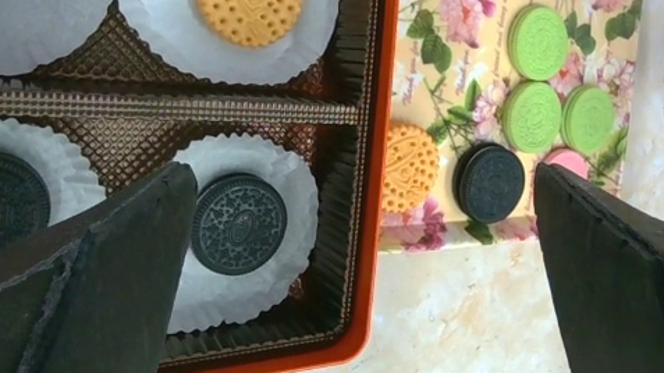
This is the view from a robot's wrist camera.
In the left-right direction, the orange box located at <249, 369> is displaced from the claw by 4.6 centimeters left.
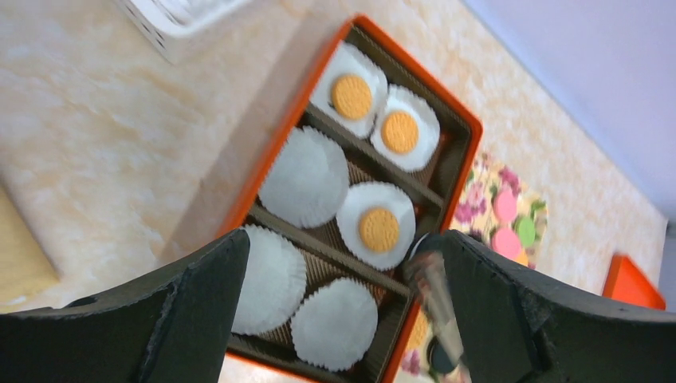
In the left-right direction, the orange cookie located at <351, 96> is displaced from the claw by 0.8 centimeters right.
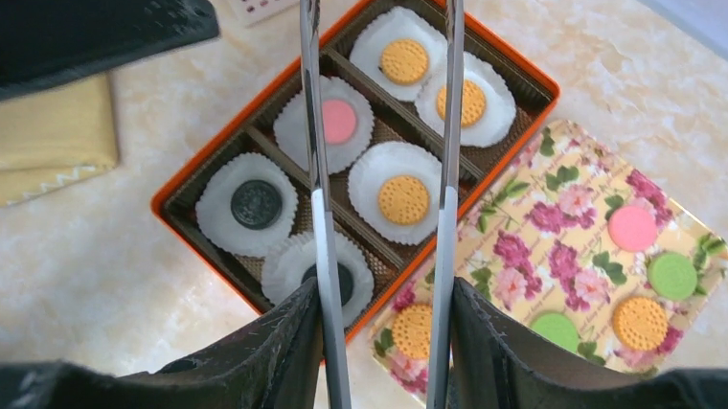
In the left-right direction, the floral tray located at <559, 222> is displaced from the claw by 15.7 centimeters right.
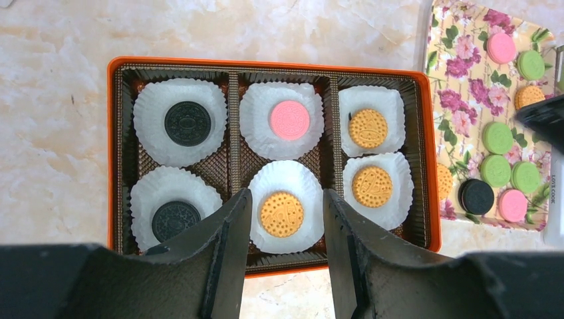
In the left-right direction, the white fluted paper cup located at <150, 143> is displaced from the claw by 13.4 centimeters left.
